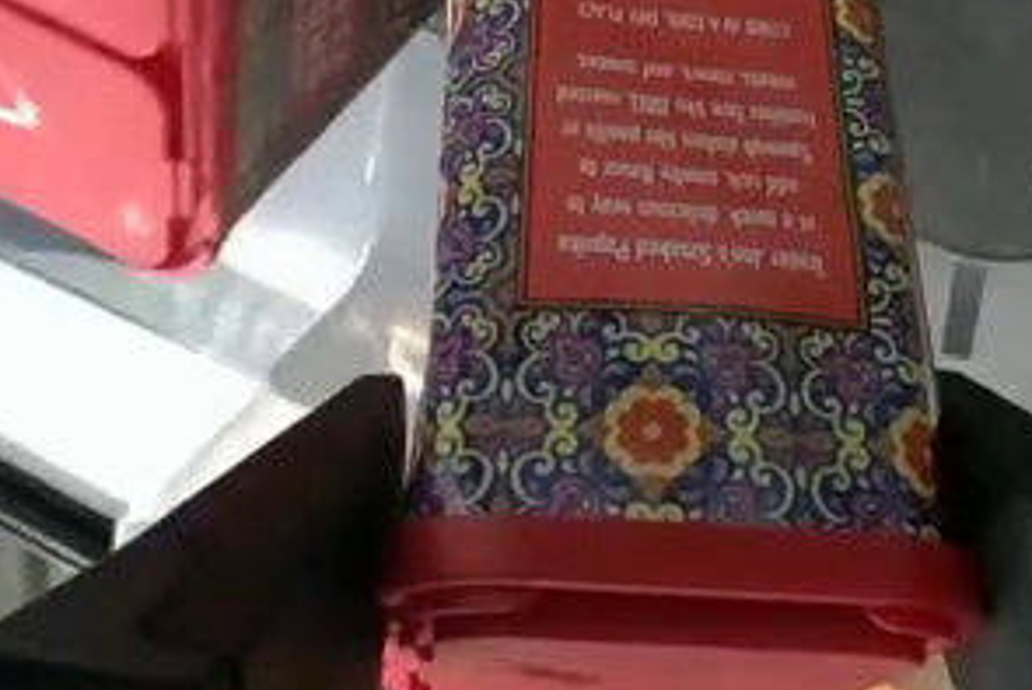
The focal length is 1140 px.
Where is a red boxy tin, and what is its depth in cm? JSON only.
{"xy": [676, 572], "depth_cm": 8.2}
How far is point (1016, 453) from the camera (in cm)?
8.5
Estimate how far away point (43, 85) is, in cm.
13.5
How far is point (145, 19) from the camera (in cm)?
12.3
